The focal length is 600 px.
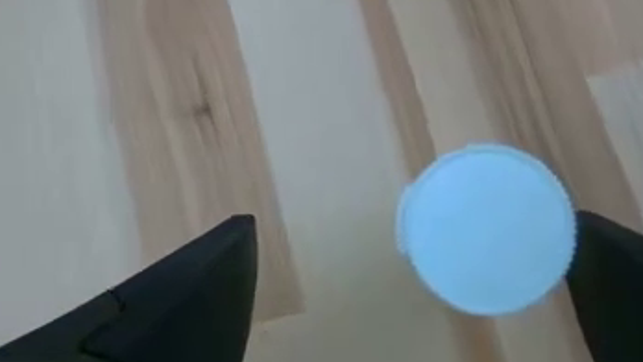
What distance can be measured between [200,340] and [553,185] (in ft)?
0.184

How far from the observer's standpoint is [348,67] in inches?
6.37

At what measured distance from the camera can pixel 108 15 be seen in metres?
0.175

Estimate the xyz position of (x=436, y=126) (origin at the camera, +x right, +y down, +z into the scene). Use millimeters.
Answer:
(31, -14, 155)

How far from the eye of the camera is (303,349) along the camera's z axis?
15.1 cm

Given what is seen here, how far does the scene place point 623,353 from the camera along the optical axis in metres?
0.086

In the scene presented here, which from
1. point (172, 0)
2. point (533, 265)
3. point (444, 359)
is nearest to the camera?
point (533, 265)

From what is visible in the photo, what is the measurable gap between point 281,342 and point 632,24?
12.4 centimetres

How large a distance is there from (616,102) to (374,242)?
2.86 inches

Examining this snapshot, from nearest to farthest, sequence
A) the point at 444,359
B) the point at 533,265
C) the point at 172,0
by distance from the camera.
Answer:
the point at 533,265, the point at 444,359, the point at 172,0

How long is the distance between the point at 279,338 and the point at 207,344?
0.234ft

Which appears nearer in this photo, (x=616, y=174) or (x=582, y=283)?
(x=582, y=283)

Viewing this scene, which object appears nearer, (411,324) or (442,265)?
(442,265)

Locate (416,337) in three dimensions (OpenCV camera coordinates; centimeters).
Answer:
(2.3, 3.8, 14.7)

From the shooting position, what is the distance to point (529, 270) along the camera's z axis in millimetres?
89

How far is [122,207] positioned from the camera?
0.164 metres

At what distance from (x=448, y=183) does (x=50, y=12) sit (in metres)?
0.140

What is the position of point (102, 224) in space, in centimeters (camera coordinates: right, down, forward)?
(-5.8, 1.1, 16.4)

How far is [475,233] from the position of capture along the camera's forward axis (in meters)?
0.091

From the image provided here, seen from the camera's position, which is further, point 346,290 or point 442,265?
point 346,290

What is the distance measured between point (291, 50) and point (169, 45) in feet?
0.116

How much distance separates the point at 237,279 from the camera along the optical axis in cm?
9.4

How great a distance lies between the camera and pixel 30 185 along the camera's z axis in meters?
0.168
